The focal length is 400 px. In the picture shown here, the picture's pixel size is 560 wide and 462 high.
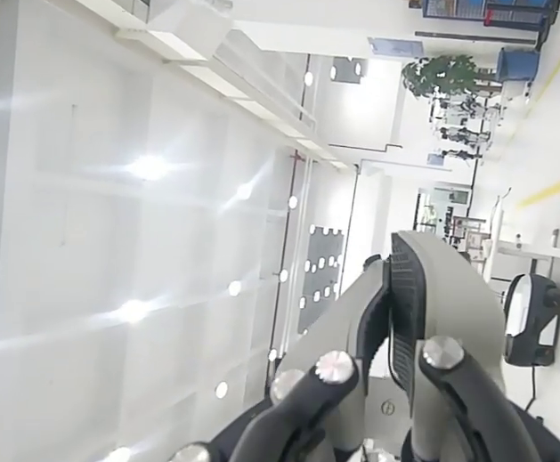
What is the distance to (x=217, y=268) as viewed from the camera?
740.3 cm

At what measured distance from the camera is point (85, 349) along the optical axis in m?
5.914

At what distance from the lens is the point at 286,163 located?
28.751ft

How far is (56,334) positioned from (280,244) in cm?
407.9

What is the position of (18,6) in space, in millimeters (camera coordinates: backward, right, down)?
(-5737, -2826, -2535)

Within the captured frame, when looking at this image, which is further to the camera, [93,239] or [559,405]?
[93,239]

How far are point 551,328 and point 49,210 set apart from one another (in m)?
5.740

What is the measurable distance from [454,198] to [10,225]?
635.3 centimetres

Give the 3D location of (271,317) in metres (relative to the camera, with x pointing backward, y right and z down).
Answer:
(-8.311, -0.097, 1.782)

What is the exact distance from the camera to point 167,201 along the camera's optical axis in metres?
6.853

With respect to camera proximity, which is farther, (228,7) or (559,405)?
(228,7)

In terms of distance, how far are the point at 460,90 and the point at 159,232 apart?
501.6 centimetres

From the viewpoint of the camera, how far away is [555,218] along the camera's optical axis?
2854mm

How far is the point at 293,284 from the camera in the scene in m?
8.433

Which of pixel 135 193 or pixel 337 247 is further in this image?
pixel 337 247

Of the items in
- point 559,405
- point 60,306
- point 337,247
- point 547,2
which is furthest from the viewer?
point 337,247

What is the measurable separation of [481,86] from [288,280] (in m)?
5.173

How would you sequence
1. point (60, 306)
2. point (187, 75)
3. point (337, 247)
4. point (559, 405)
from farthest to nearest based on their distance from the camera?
point (337, 247), point (187, 75), point (60, 306), point (559, 405)

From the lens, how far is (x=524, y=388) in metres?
2.823

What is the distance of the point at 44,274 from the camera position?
18.625ft

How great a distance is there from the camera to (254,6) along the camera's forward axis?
237.91 inches

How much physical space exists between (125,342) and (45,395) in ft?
3.343

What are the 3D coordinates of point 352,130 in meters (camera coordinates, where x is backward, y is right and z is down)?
(-8.355, 1.568, -2.086)
